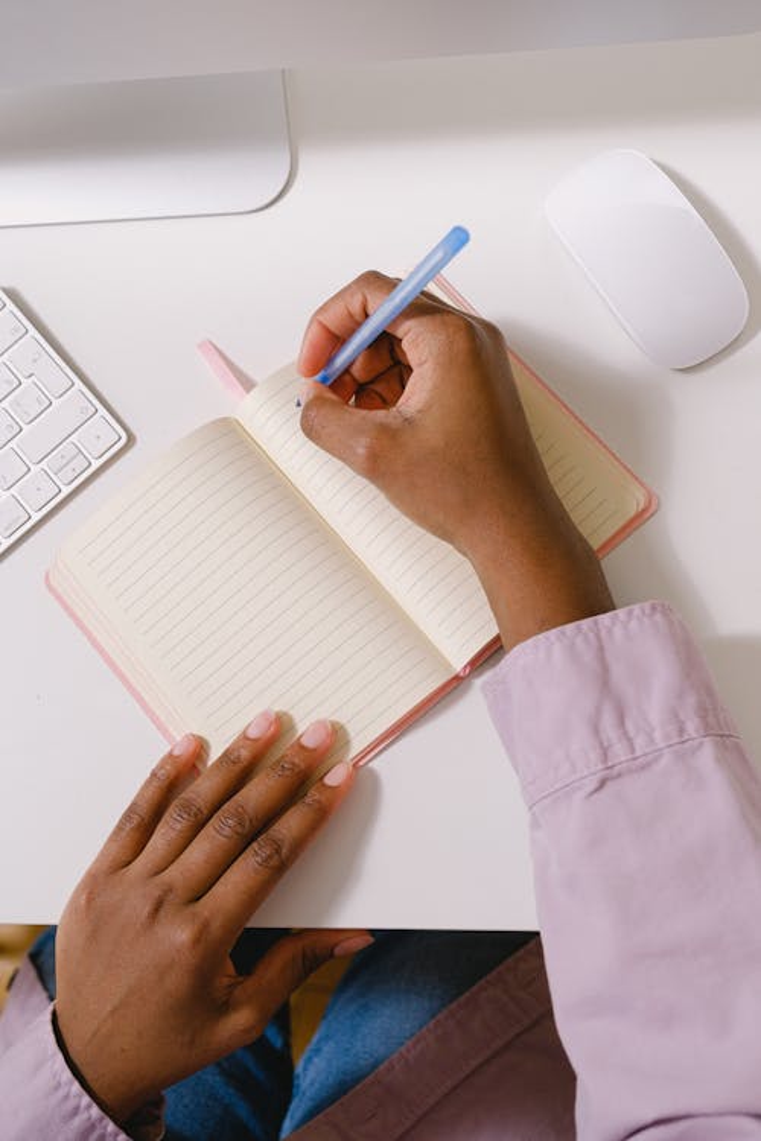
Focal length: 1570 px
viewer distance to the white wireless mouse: 76.1 cm
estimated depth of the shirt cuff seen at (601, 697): 65.7 cm
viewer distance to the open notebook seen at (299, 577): 72.2 cm
